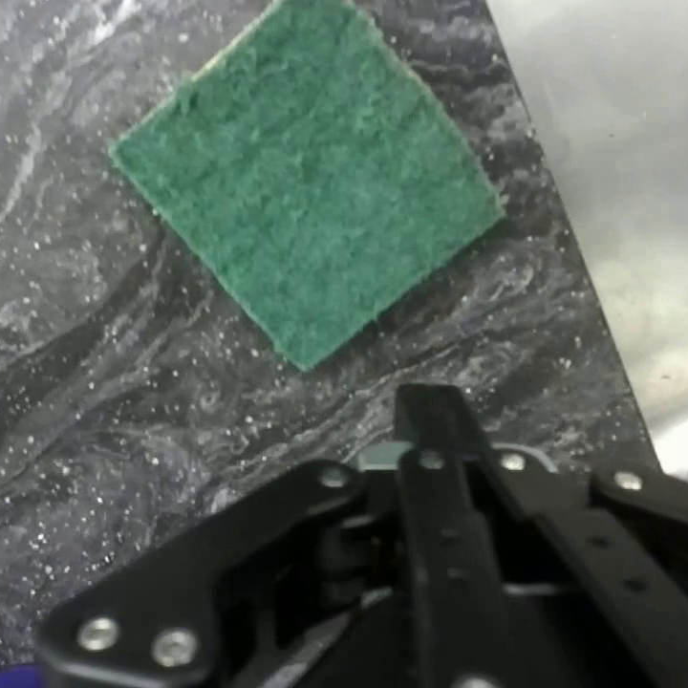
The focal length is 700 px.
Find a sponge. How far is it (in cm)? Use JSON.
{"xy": [311, 182], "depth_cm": 18.3}
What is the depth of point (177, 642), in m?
0.087
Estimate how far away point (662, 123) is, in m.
0.326
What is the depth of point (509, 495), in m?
0.117
